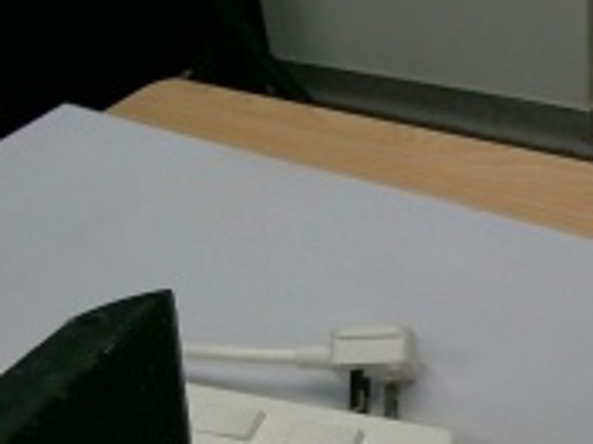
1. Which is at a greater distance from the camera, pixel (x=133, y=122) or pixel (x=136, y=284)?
Pixel (x=133, y=122)
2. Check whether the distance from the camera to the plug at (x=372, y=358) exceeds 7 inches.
Yes
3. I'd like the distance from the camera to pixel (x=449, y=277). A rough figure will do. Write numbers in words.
Fifteen inches
